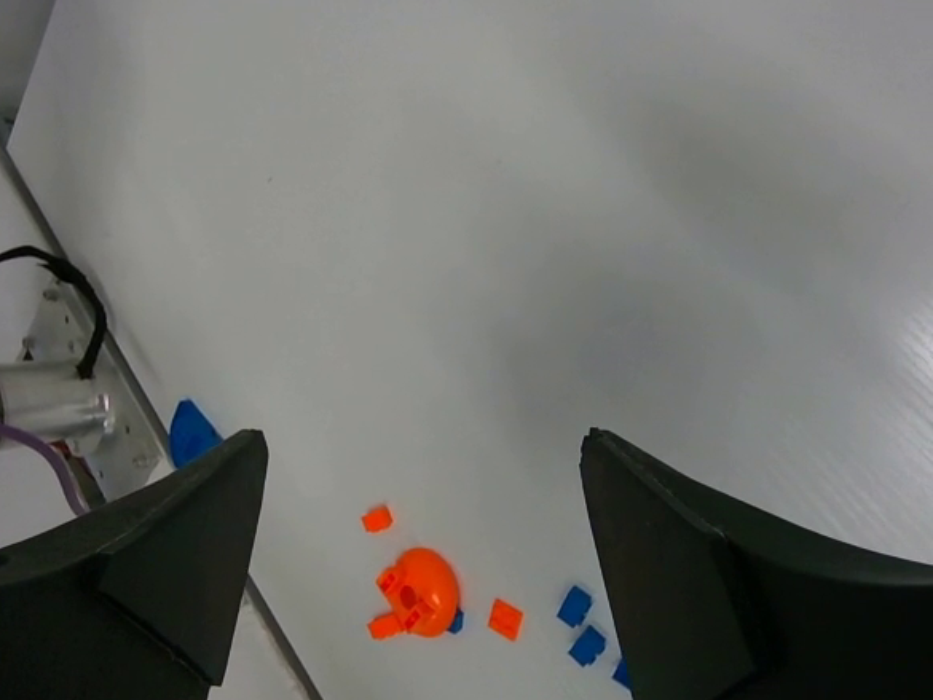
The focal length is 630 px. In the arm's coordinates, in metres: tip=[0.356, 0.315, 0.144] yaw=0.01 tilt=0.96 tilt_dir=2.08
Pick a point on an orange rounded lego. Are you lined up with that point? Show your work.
Orange rounded lego: pixel (420, 592)
Where the gripper would land if it went straight down: (623, 383)
Offset right in the image ≈ -0.104 m
Offset up in the image ≈ -0.116 m
Image right, in the arm's axes = (cos(yaw), sin(yaw)) = (cos(0.01), sin(0.01)) = (1.000, 0.010)
Image up, in the arm's axes = (-sin(yaw), cos(yaw)) = (-0.010, 1.000)
Move = offset right × image right + offset up × image up = -0.104 × (1.000, 0.010) + (-0.116) × (-0.010, 1.000) = (-0.103, -0.117) m
Goal = tip + move = (0.356, 0.315) + (-0.103, -0.117) = (0.253, 0.198) m
Distance to move = √((-0.103)² + (-0.117)²) = 0.156 m
Lined up (within 0.02 m)? 0.156 ≥ 0.02, so no
